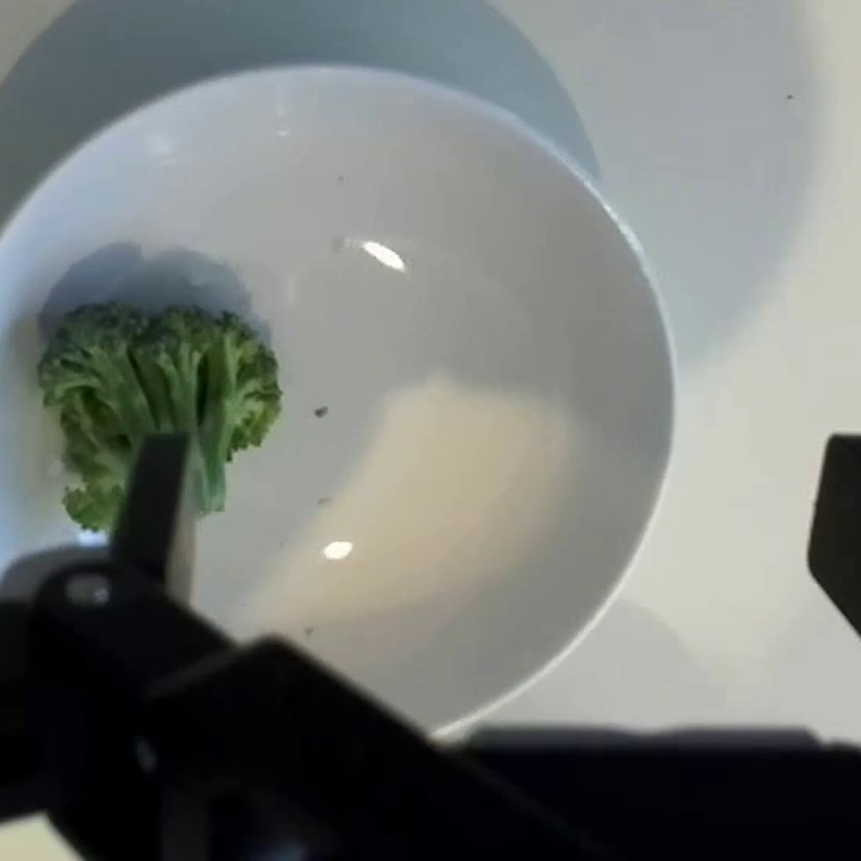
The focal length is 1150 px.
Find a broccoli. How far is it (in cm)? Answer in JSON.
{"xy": [145, 373], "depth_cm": 29.7}
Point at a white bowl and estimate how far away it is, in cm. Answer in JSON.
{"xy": [328, 200], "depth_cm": 31.2}
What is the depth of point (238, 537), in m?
0.334
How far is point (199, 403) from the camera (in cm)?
30.4
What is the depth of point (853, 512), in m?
0.148
